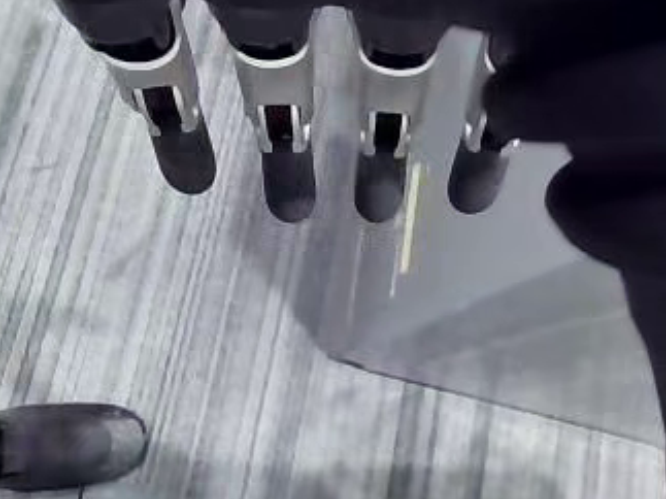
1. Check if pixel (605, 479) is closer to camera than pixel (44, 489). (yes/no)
No
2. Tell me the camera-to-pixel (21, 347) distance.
Approximately 55.7 cm
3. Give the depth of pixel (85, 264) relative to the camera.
Approximately 58.4 cm
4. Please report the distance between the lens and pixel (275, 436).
Approximately 58.1 cm
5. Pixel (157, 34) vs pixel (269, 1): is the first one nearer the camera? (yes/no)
No
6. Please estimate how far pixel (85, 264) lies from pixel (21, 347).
Approximately 8.6 cm
